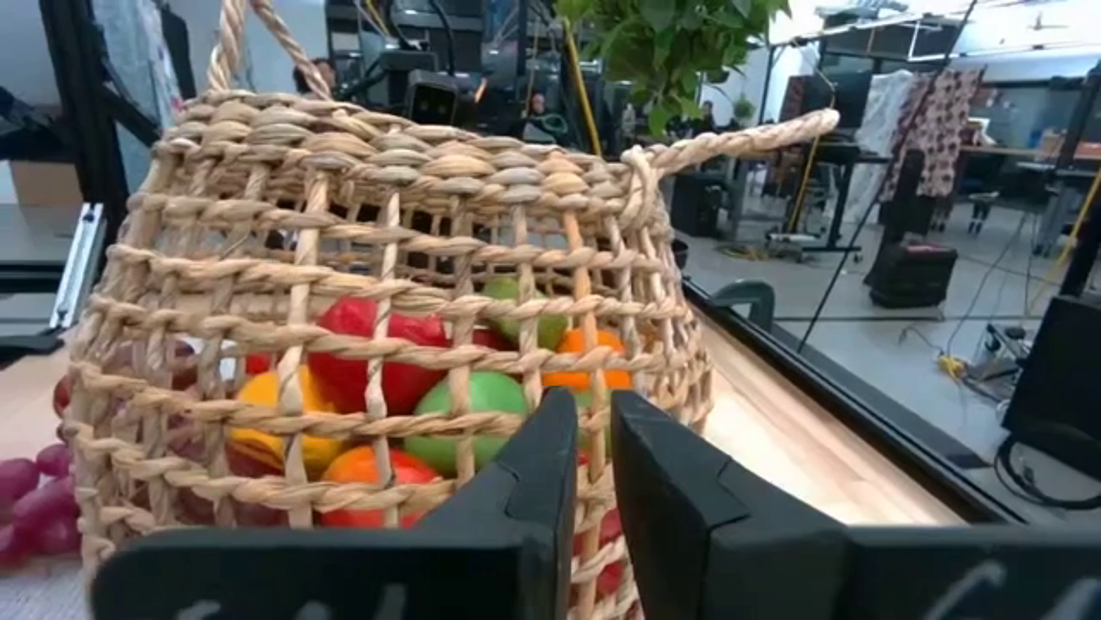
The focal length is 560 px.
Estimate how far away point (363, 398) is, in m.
0.178
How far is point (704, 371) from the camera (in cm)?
25.8
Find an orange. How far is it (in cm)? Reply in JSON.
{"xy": [575, 345], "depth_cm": 20.6}
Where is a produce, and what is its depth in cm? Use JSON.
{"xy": [494, 388], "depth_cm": 19.4}
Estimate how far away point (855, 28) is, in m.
5.000
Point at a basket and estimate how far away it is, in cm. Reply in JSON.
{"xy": [418, 212], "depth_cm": 20.1}
